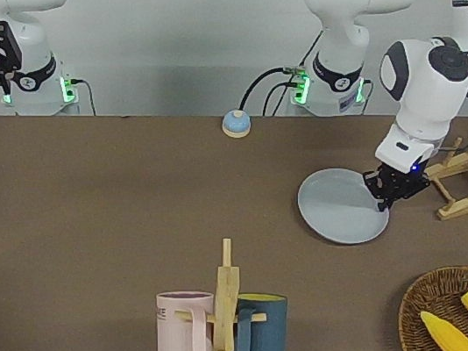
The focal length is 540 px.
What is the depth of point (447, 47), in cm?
84.2
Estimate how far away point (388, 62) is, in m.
0.930
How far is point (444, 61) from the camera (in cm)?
82.6
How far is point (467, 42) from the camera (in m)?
0.910
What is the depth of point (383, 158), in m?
0.922
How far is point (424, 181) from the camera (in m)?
1.032
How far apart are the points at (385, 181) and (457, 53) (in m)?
0.271
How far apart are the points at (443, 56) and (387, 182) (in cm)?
26.9
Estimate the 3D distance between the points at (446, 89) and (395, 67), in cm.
10.5
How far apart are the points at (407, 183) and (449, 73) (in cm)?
25.9
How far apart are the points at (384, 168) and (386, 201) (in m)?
0.094
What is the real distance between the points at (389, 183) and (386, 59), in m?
0.233
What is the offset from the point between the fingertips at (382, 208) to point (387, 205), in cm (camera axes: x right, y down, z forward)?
0.3, -0.5, -2.1
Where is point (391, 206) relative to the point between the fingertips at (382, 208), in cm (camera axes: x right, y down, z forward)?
1.0, -0.3, -2.1
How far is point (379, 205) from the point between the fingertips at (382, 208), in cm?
2.4
